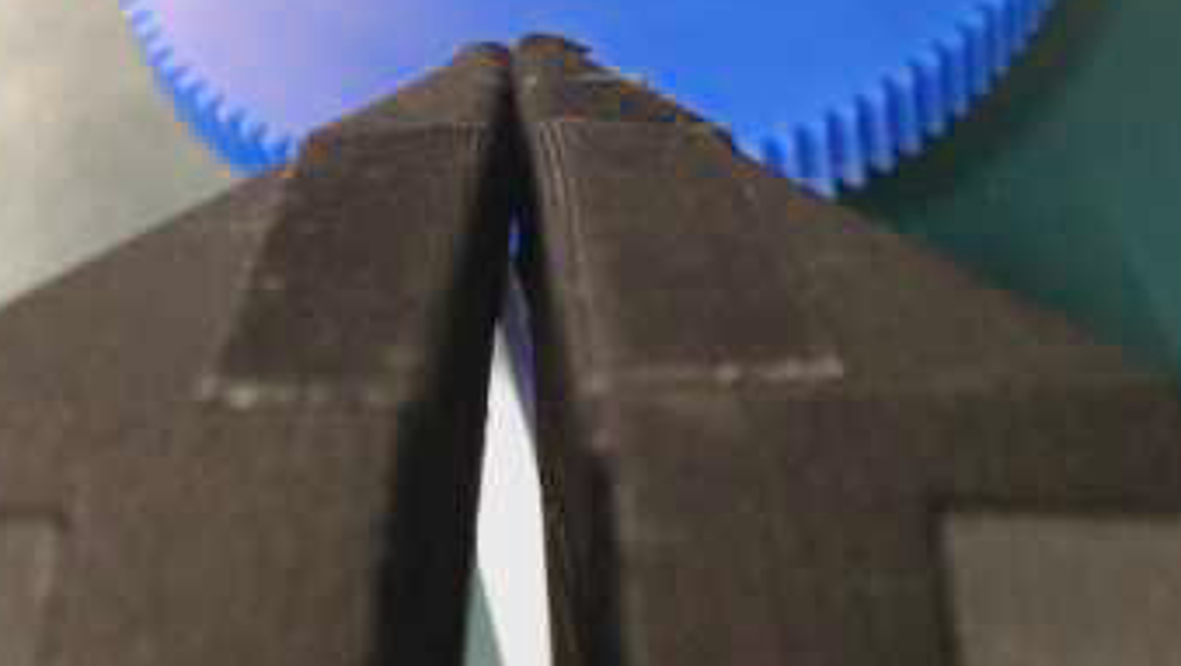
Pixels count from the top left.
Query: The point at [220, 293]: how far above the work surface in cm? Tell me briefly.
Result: The point at [220, 293] is 20.9 centimetres above the work surface.
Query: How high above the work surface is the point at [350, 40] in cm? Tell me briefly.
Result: Relative to the work surface, the height of the point at [350, 40] is 5.2 centimetres.
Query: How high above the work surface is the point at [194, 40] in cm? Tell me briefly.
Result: Measured up from the work surface, the point at [194, 40] is at 5.2 centimetres.
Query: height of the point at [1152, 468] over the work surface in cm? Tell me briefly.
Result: The point at [1152, 468] is 21.4 centimetres above the work surface.
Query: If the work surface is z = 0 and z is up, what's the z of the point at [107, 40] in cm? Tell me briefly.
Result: The point at [107, 40] is 0.0 centimetres above the work surface.
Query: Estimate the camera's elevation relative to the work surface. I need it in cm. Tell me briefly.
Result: The lens's height over the work surface is 27.6 centimetres.
